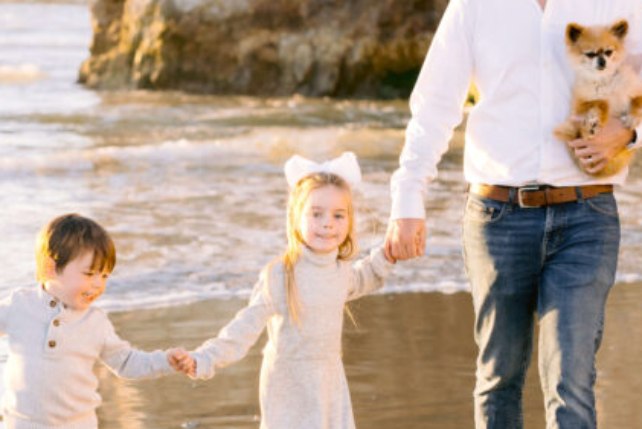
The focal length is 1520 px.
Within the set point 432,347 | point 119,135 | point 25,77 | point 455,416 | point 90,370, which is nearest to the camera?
point 90,370

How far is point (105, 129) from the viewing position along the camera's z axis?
18148mm

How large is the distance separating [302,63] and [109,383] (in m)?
17.3

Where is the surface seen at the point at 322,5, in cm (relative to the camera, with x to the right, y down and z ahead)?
(2, -320, 2333)

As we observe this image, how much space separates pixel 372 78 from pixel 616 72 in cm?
1914

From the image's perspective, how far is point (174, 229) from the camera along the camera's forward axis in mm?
10062

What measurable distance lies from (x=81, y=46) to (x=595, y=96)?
130 feet

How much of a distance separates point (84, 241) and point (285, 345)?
24.7 inches

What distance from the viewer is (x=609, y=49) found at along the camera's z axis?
404 centimetres

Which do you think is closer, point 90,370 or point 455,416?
point 90,370

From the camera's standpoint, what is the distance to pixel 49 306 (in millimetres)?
3920

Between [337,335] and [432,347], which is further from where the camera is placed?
[432,347]

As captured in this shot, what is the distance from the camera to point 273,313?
13.5ft

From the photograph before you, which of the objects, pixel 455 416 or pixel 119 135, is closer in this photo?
pixel 455 416

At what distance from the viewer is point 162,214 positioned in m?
10.7

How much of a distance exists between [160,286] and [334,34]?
1524 cm

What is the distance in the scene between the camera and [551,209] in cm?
412

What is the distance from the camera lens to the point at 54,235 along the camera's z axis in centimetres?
386

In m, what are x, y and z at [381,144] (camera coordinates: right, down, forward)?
(0.64, -0.75, 16.31)

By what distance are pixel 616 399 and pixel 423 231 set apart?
7.21ft

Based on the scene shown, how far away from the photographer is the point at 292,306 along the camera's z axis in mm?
4058

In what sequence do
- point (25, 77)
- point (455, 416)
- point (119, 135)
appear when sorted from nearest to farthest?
point (455, 416) → point (119, 135) → point (25, 77)

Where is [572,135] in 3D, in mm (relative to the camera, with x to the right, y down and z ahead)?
(656, -208, 4047)
